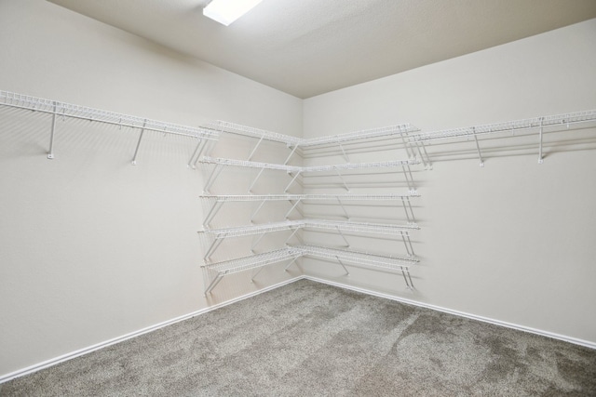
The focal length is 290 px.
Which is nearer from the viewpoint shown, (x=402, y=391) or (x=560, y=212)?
(x=402, y=391)

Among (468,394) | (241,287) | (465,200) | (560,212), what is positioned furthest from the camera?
(241,287)

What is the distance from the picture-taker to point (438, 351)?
1.92 metres

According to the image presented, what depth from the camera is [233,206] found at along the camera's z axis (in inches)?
110

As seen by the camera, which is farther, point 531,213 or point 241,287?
point 241,287

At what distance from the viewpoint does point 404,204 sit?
276 centimetres

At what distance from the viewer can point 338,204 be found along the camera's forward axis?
10.8 feet

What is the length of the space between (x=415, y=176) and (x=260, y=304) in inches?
75.8

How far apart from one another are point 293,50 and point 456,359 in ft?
8.39

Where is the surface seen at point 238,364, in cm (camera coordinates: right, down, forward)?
(-37, 105, 179)

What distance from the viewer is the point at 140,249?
2168 millimetres

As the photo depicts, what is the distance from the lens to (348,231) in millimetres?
3209

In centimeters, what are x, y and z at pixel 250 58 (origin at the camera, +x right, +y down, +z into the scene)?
(-41, -123, 250)

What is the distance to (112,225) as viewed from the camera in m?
2.03

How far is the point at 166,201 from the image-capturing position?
2.31m

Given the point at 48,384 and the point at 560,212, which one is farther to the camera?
the point at 560,212

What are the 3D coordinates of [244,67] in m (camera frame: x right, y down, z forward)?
(-0.51, -1.24, 2.69)

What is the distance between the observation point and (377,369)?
175 cm

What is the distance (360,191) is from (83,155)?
2.43 metres

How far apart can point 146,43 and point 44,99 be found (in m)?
0.86

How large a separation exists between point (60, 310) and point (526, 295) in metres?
3.29

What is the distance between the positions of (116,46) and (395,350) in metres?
2.91

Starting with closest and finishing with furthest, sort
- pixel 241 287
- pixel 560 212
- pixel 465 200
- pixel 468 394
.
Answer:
pixel 468 394
pixel 560 212
pixel 465 200
pixel 241 287
